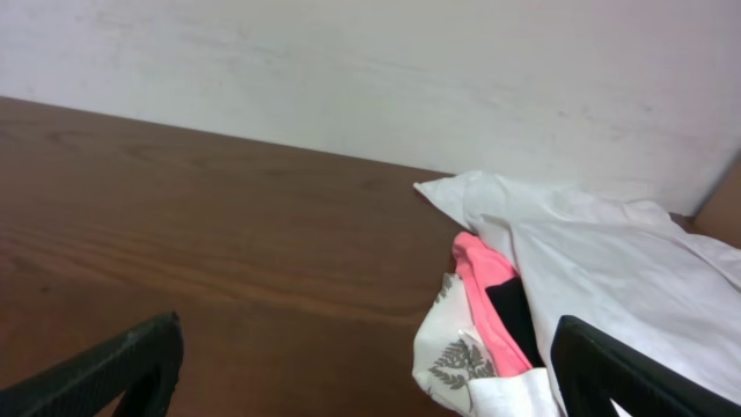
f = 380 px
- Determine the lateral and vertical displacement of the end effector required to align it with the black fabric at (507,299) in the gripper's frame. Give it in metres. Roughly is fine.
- Right: 0.12 m; down: 0.14 m
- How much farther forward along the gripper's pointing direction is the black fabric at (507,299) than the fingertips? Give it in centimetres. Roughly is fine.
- 19 cm
